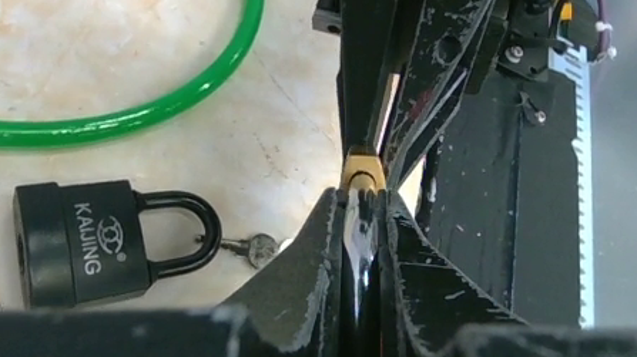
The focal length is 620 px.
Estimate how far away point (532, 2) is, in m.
0.49
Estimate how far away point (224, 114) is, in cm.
34.7
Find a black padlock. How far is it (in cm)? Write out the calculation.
Pixel: (81, 249)
Opposite edges: (18, 246), (220, 241)
Apparent size = √((220 - 18)² + (246 - 241)²) = 202 px
True size ≈ 8.7 cm
Depth = focal length · true size / apparent size = 620 · 8.7 / 202 = 26.7 cm
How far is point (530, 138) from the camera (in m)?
0.44
